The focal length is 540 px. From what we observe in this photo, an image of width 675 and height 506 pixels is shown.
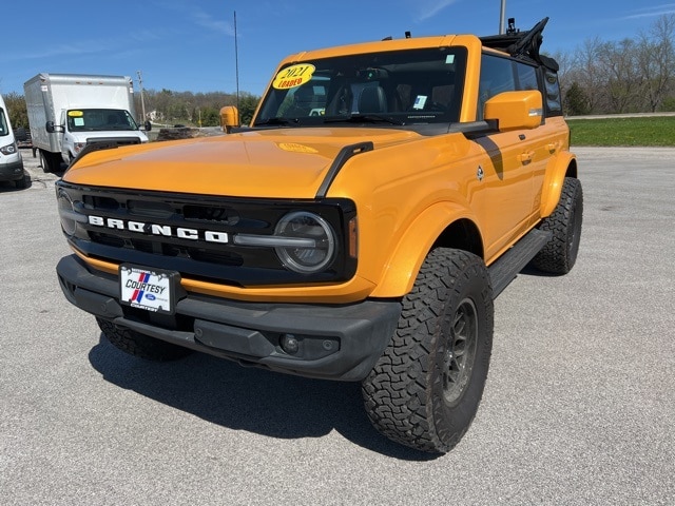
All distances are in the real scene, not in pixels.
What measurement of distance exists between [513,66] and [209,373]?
3.02m

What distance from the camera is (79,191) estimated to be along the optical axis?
8.20ft

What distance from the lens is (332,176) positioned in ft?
6.13

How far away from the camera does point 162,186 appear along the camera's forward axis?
7.03 feet

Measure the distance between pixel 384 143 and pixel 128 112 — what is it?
15011mm

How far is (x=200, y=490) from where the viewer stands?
2.21 metres

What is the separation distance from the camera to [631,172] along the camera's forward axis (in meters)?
13.0

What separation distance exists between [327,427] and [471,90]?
2017 mm

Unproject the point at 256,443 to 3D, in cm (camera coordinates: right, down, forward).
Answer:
(-38, 89, 253)

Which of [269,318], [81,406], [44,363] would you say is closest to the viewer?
[269,318]

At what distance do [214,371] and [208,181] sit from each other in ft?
5.22

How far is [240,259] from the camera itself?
2.06 meters

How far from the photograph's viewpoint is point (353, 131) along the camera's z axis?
114 inches

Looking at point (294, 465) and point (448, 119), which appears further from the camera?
point (448, 119)

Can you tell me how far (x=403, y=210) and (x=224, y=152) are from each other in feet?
2.95

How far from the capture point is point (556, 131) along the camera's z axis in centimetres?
464

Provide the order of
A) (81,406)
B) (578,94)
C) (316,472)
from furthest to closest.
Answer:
1. (578,94)
2. (81,406)
3. (316,472)

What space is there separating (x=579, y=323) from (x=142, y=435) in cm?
295

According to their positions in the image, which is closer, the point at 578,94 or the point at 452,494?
the point at 452,494

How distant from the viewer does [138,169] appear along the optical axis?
2.34 m

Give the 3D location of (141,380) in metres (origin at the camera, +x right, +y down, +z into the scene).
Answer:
(-1.15, 0.75, 3.19)

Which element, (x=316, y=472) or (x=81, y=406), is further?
(x=81, y=406)

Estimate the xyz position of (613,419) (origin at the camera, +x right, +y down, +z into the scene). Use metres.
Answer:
(1.34, 0.81, 2.62)
